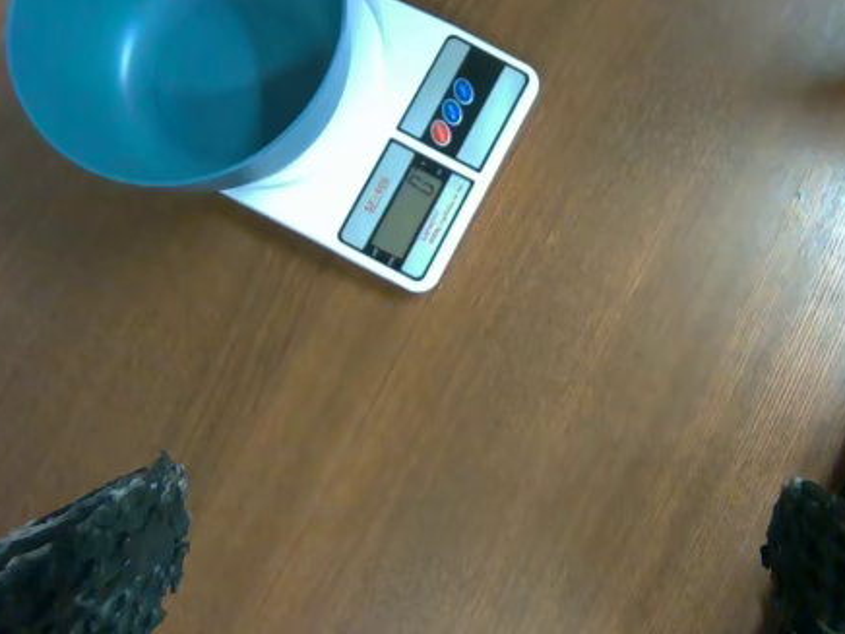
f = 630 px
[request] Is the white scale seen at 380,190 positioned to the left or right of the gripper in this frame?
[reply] left
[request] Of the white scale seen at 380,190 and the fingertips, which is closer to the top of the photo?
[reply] the white scale seen at 380,190
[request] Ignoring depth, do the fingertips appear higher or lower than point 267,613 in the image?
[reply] higher
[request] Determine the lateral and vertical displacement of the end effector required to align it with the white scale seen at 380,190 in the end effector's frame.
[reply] left by 6.2 centimetres; down by 3.9 centimetres
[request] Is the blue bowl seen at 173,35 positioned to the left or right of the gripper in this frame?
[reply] left
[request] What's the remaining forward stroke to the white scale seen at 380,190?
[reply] 28.2 centimetres
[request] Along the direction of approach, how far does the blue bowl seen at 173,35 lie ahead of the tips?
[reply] 31.8 centimetres
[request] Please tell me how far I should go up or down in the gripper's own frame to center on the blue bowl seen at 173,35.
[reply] up by 4.3 centimetres
